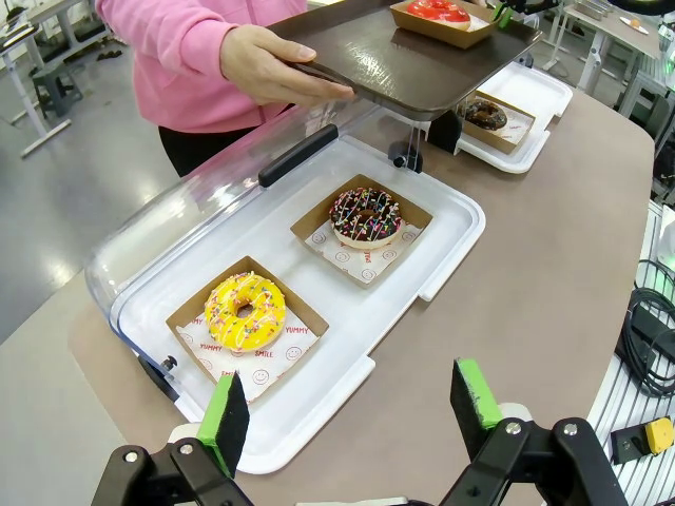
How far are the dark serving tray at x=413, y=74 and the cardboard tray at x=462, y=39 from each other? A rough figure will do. 12 cm.
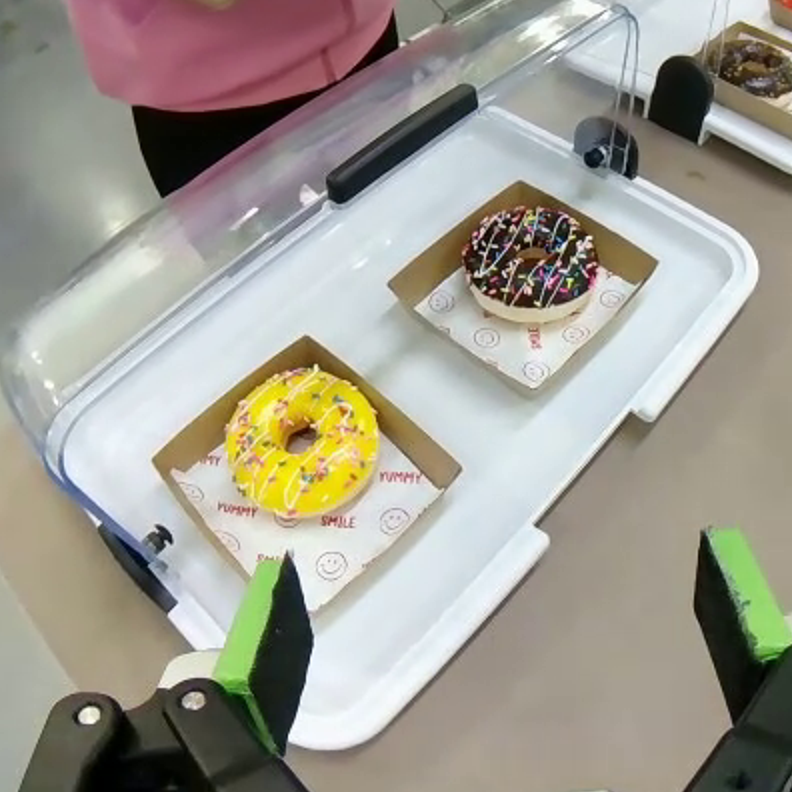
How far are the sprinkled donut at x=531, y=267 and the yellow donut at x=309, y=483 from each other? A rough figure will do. 20 cm.
